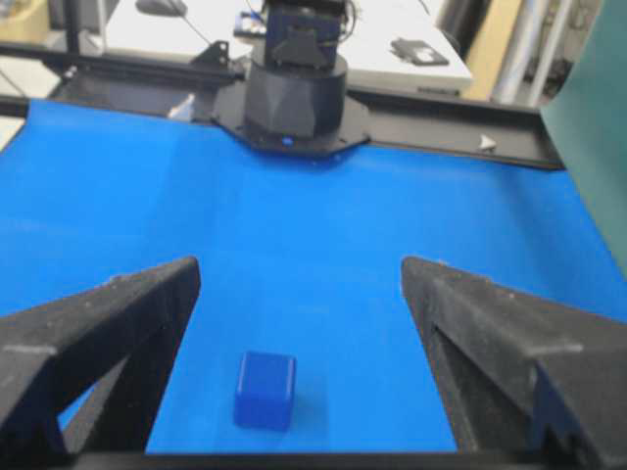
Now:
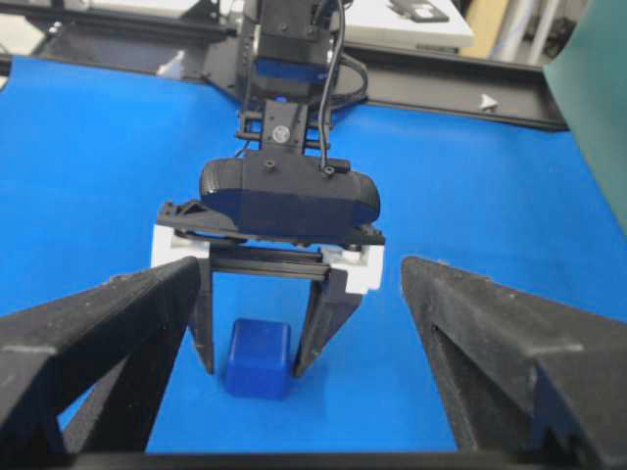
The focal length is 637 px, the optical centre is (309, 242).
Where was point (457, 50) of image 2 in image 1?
[457, 92]
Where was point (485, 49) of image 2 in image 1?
[485, 91]
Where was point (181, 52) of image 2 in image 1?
[191, 96]
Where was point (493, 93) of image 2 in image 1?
[492, 134]
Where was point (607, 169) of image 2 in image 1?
[603, 208]
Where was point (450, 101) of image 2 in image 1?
[450, 142]
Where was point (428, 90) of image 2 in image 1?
[429, 131]
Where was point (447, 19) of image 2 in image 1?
[447, 62]
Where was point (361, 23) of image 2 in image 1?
[364, 67]
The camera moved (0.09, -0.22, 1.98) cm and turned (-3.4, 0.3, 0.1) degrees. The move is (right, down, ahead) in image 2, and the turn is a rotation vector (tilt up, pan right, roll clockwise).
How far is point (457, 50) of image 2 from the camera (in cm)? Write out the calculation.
Match in image 1: (457, 92)
Lens distortion: small
With the camera's turn undone = (457, 92) rotated by (3.4, -0.3, -0.1) degrees = (456, 51)
Shift in x = 456 - 457 = -1 px, too small to triangulate
Estimated depth ~ 120.3 cm
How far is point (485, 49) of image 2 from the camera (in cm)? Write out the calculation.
Match in image 1: (485, 91)
Lens distortion: small
With the camera's turn undone = (485, 91) rotated by (3.4, -0.3, -0.1) degrees = (484, 50)
Shift in x = 484 - 485 = -1 px, too small to triangulate
Estimated depth ~ 236.7 cm
